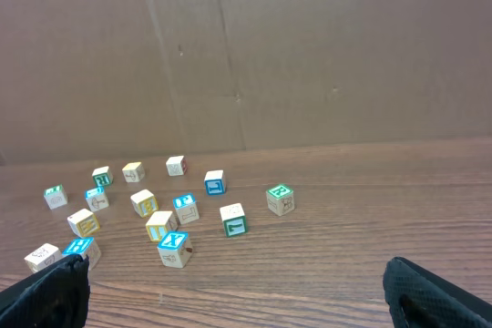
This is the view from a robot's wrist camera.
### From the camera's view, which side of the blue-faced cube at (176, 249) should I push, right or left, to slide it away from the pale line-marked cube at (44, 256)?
Left

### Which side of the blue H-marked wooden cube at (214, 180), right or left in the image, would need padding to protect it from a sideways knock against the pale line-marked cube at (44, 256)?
Left

